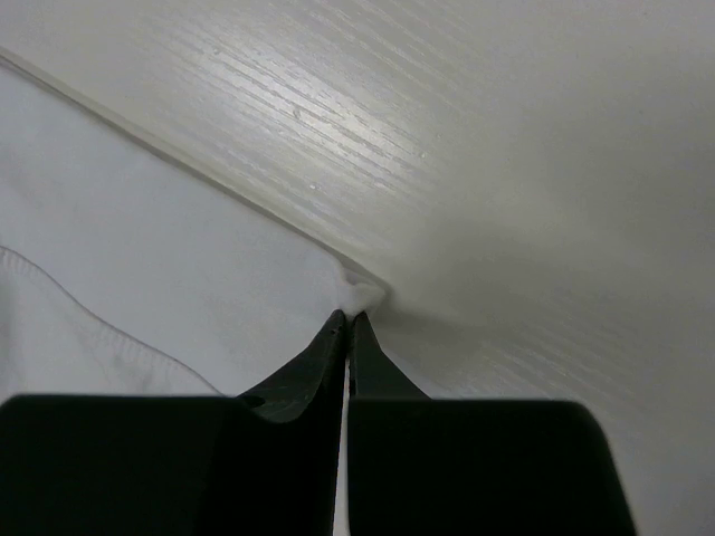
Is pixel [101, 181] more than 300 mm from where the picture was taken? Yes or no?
no

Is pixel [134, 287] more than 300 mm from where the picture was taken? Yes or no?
no

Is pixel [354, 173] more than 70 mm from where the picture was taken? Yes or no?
yes

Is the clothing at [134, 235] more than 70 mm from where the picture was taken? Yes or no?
yes

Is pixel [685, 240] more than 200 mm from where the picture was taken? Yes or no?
no

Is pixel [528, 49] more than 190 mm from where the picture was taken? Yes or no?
no

